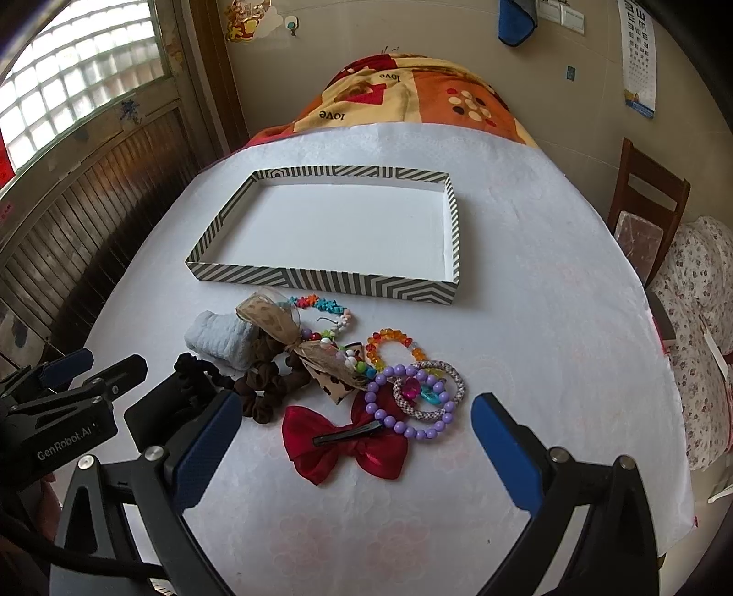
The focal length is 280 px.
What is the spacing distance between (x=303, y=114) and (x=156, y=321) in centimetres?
59.1

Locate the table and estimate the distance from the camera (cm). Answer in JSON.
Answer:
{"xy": [527, 330], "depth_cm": 25.8}

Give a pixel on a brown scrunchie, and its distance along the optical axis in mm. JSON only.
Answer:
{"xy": [266, 390], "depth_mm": 227}

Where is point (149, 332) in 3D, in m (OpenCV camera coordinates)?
(-0.270, 0.025, 0.300)

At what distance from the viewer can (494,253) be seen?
1.068 ft

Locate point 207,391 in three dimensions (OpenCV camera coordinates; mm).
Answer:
(-136, 73, 230)

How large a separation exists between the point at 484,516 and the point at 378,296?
239 mm

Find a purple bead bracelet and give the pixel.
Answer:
(408, 404)

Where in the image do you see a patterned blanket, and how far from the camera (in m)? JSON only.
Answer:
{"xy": [412, 96], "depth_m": 0.487}

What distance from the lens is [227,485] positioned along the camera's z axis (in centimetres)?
19.5

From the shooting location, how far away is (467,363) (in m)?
0.246

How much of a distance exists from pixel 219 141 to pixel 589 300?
3.279 feet

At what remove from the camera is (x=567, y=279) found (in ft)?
0.962

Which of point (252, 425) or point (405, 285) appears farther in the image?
point (405, 285)

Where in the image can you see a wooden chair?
(651, 216)

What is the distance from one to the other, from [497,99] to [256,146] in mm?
617

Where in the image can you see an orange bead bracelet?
[394,346]

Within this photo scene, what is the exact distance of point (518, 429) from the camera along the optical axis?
0.076 meters

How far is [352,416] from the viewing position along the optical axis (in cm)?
22.1

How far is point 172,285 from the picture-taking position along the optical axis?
344 mm

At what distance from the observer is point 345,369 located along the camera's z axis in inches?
8.72

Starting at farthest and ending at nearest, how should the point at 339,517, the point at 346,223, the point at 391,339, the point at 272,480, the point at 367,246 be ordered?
1. the point at 346,223
2. the point at 367,246
3. the point at 391,339
4. the point at 272,480
5. the point at 339,517

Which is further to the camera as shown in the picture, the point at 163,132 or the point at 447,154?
the point at 163,132
